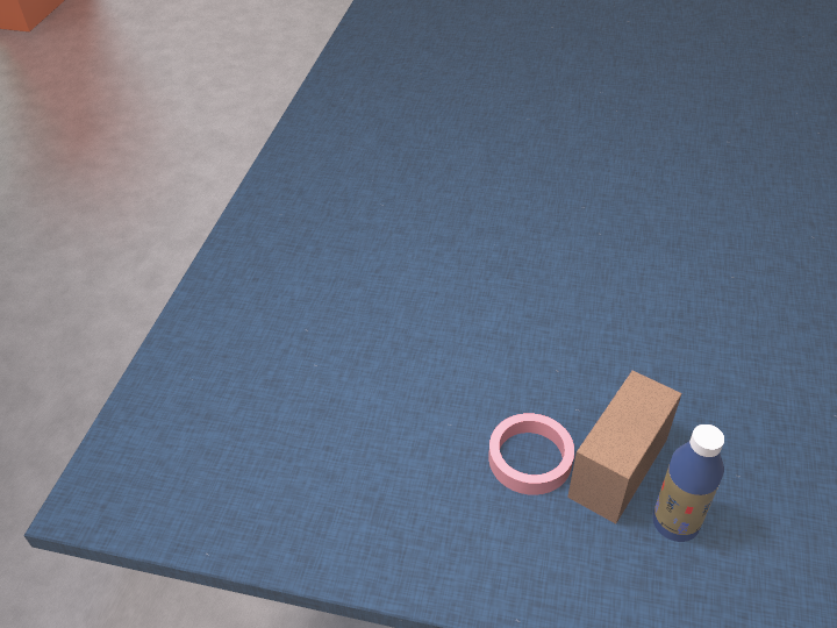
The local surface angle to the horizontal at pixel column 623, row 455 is 0 deg.
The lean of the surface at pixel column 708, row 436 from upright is 90 deg.
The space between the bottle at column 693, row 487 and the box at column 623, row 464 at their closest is 27 millimetres.
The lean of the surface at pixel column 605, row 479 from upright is 0 deg.
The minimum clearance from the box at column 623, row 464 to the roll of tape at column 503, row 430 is 12 millimetres.
